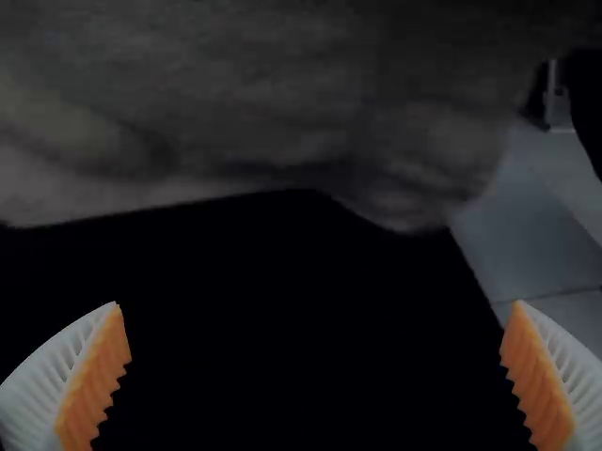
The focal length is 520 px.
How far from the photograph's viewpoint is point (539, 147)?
2793 mm

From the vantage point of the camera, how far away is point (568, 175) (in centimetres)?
247.0

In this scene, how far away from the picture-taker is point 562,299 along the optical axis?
16.25 inches

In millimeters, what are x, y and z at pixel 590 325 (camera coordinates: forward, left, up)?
(379, -243, -78)

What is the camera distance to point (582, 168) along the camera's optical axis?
2.560 metres

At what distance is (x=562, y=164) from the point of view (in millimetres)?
2591

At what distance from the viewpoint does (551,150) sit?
109.23 inches

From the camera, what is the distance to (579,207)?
85.30 inches

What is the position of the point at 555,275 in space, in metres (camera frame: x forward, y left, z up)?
(0.446, -0.237, -0.039)

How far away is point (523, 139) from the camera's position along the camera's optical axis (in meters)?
2.902

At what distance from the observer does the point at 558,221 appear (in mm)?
535

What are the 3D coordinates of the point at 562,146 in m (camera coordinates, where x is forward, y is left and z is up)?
(2.852, -1.598, 0.559)
